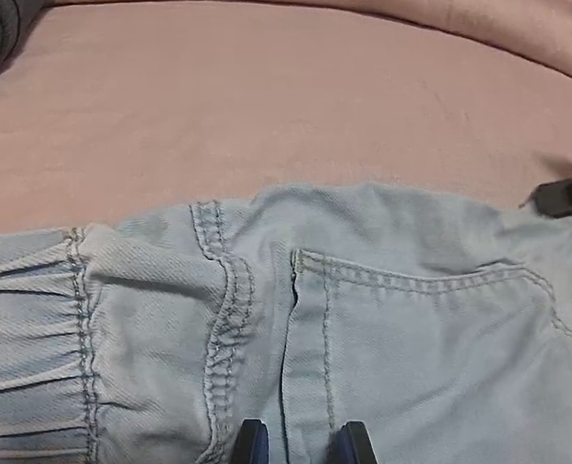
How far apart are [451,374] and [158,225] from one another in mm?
119

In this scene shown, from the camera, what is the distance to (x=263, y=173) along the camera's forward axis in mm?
204

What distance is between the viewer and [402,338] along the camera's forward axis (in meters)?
0.151

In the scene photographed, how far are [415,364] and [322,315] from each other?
0.037 metres

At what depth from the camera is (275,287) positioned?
0.501ft

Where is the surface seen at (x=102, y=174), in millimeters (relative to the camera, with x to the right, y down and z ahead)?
(-83, -29, 191)

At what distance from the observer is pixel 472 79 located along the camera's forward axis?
359 mm

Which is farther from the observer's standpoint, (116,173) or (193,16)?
(193,16)

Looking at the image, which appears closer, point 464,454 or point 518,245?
point 464,454

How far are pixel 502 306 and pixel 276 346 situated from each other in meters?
0.099

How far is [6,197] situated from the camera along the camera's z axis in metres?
0.170

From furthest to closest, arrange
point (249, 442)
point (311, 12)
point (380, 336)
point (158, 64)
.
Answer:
1. point (311, 12)
2. point (158, 64)
3. point (380, 336)
4. point (249, 442)

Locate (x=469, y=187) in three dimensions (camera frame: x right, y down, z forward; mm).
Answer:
(97, -27, 224)

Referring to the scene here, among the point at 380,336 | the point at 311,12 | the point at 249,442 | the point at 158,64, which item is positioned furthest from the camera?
the point at 311,12

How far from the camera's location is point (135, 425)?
11.4cm

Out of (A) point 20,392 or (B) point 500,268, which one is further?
(B) point 500,268

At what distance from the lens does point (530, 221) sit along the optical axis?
21.5 centimetres

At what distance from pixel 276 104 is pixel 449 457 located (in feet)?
0.673

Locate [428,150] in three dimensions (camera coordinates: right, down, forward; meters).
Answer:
(0.081, -0.050, 0.245)

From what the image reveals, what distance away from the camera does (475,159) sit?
249mm

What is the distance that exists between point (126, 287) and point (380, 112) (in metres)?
0.194

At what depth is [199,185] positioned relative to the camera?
192 millimetres

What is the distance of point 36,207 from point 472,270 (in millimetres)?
188
